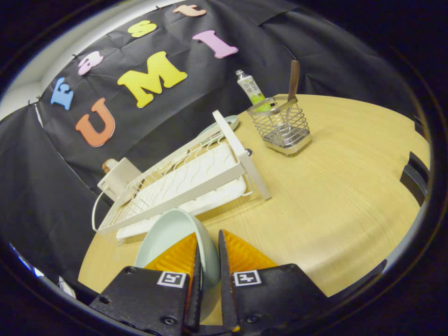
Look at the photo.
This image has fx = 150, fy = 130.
larger camera distance point (310, 114) or point (327, 125):
point (310, 114)
larger camera distance the light wooden bench near (327, 196) or the green label near (252, 88):
green label
larger camera distance point (235, 232) or point (91, 182):
point (91, 182)
larger camera distance point (261, 69) or point (254, 211):
point (261, 69)
straight-line distance the green label near (252, 88) to the light wooden bench near (327, 196) (inches):
18.7
